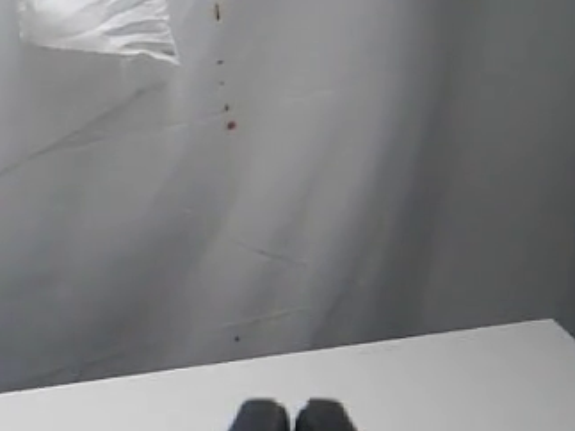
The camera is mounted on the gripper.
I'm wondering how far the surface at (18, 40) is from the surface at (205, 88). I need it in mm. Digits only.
179

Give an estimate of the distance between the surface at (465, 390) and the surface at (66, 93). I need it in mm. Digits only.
473

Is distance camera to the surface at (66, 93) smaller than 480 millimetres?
no

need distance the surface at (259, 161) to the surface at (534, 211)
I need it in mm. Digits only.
310

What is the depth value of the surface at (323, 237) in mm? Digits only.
935

